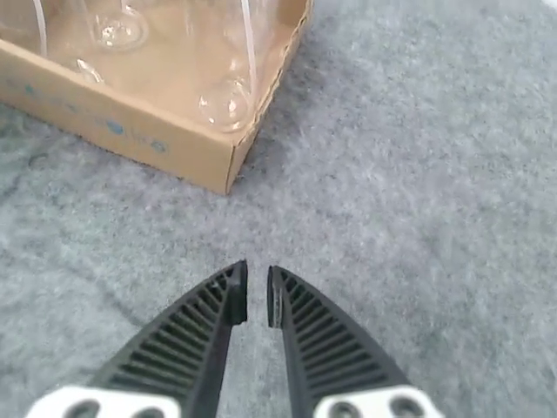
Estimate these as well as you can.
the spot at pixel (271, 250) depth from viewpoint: 21.7 centimetres
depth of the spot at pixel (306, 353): 9.3 centimetres
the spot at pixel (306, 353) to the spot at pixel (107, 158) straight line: 18.0 centimetres
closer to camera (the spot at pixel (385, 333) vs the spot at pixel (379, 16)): The spot at pixel (385, 333)
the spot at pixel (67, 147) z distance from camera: 22.2 centimetres
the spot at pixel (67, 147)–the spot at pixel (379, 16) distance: 26.3 centimetres
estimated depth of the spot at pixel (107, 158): 22.4 centimetres
